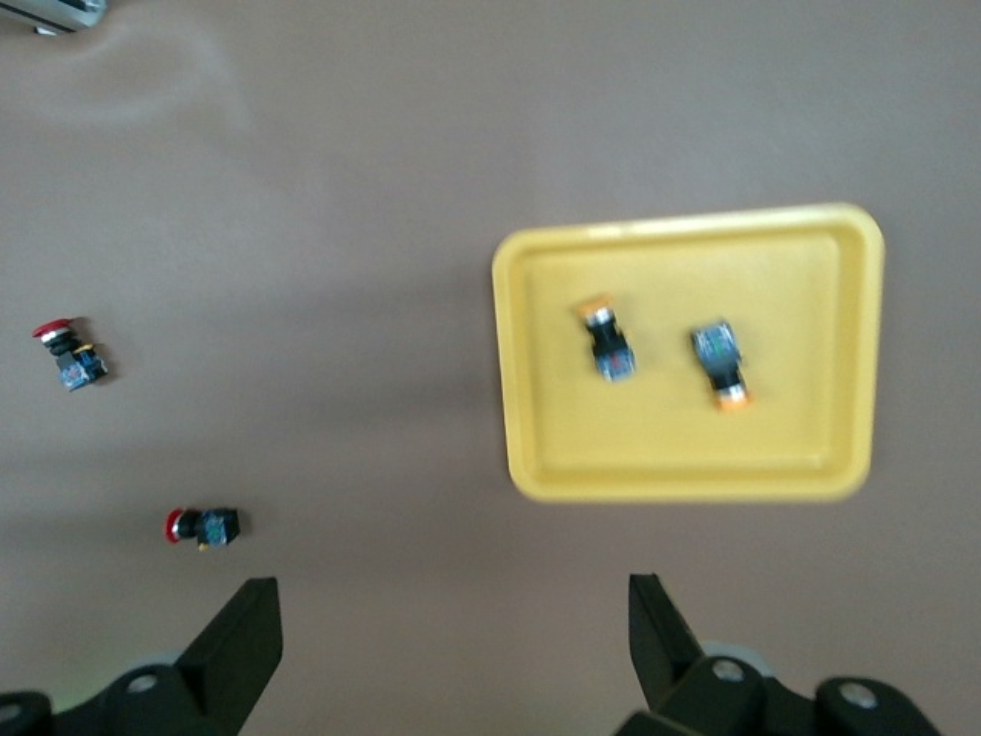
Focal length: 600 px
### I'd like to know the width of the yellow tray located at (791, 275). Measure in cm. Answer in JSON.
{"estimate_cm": 33.2}

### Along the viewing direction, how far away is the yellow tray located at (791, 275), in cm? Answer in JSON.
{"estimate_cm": 53.5}

